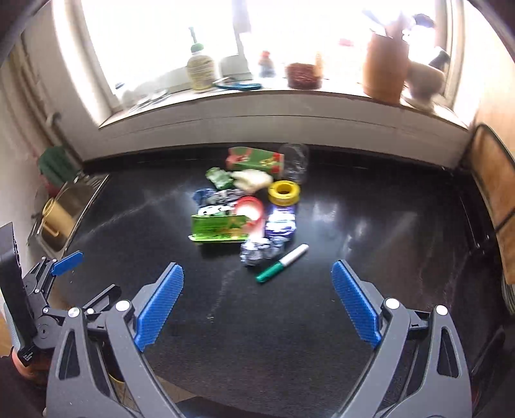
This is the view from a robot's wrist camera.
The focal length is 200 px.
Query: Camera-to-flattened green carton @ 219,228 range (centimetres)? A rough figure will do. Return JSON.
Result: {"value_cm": 34}
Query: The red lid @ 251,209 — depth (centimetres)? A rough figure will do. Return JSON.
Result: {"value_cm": 35}
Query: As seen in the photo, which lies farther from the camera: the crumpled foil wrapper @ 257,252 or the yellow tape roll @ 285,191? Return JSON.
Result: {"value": "yellow tape roll"}
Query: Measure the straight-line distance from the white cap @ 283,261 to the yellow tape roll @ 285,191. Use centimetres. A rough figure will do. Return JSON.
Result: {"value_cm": 14}
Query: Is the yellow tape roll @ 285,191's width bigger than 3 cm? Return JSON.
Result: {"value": true}
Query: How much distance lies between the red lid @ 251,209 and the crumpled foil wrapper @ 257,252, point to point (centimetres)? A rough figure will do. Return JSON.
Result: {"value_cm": 9}
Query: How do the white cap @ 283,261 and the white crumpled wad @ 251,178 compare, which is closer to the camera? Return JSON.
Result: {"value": "white cap"}
